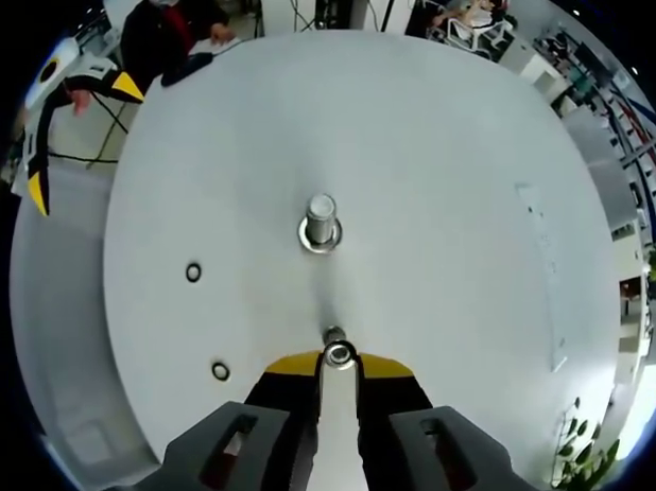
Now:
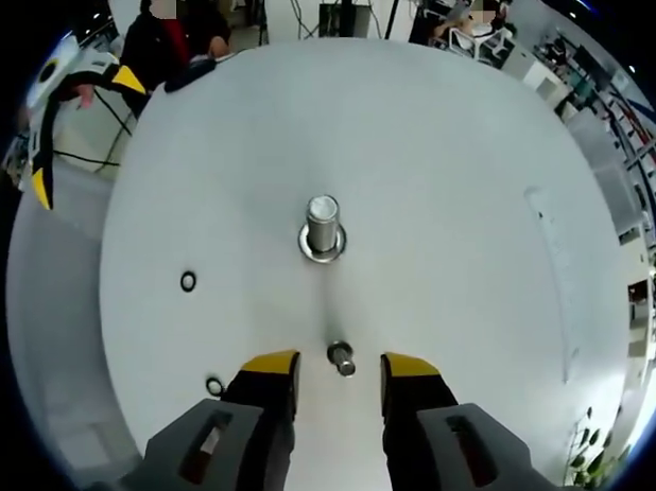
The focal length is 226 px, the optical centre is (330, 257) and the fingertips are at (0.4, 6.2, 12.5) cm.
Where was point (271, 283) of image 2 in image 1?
[271, 273]
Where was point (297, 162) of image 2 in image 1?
[294, 157]
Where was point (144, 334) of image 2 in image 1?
[151, 325]
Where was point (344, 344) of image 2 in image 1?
[338, 329]
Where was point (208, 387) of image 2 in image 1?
[214, 371]
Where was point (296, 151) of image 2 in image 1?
[293, 145]
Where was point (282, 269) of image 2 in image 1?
[281, 261]
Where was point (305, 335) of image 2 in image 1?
[302, 322]
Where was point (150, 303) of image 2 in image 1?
[155, 295]
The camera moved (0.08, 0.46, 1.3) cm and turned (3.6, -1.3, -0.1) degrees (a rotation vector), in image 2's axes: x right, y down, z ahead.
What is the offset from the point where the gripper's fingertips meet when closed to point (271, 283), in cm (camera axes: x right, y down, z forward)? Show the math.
In image 1: (271, 273)
Lens distortion: small
Without the rotation = (271, 273) rotated by (-3.6, 1.3, 0.1) degrees = (276, 287)
Parallax in x = 276 - 271 = 5 px, too small to triangulate
Estimated depth: about 17.4 cm
Right of the camera: about -4.7 cm
Down from the camera: about 2.1 cm
From the fingertips = (right, down, depth) - fingertips = (-4.7, 2.1, 17.4) - (0.4, 6.2, 12.5) = (-5.1, -4.1, 4.9) cm
Between the fingers? no
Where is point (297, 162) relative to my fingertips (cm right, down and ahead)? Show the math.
In image 1: (294, 157)
Lens distortion: too large to triangulate
Estimated depth: about 20.5 cm
Right of the camera: about -3.2 cm
Down from the camera: about -9.2 cm
From the fingertips = (right, down, depth) - fingertips = (-3.2, -9.2, 20.5) - (0.4, 6.2, 12.5) = (-3.6, -15.4, 8.0) cm
Between the fingers? no
